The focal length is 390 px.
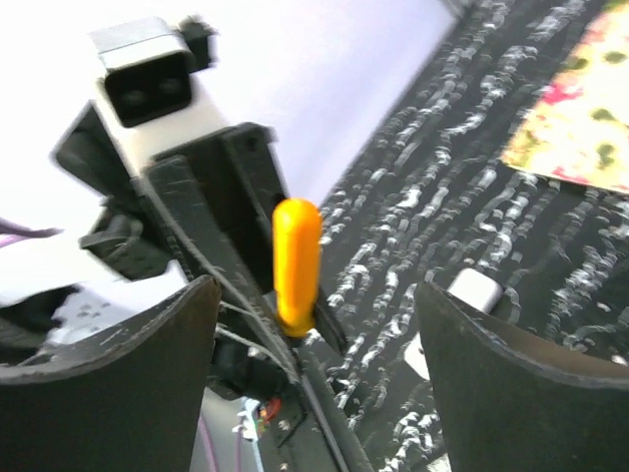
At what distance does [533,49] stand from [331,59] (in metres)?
0.360

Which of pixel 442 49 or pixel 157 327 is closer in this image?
pixel 157 327

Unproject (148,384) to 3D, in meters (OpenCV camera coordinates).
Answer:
(-0.038, 0.034, 0.090)

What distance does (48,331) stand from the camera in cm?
45.4

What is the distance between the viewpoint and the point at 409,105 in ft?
2.499

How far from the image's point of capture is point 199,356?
0.402ft

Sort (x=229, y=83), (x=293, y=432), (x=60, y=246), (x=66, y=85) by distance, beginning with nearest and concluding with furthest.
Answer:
(x=60, y=246), (x=293, y=432), (x=66, y=85), (x=229, y=83)

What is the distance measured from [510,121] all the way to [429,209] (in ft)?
0.530

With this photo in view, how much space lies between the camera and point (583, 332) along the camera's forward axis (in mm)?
344

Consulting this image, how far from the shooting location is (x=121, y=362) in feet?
0.259

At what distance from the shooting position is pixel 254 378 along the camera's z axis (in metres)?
0.593

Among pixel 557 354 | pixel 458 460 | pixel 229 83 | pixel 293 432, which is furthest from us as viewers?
pixel 229 83

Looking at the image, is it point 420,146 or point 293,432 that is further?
point 420,146

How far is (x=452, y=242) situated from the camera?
513 mm

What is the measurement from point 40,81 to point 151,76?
59.5 cm

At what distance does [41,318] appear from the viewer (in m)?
0.451

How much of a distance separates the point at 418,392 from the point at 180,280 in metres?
0.567

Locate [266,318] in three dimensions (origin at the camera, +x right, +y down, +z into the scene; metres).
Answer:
(-0.022, 0.038, 0.180)

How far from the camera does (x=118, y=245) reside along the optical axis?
1.018 ft

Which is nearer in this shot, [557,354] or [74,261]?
[557,354]

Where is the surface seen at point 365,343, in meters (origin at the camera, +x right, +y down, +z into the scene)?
(0.071, 0.150, 0.546)

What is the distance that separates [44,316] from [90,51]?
400 mm

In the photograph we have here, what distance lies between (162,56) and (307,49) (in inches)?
25.37
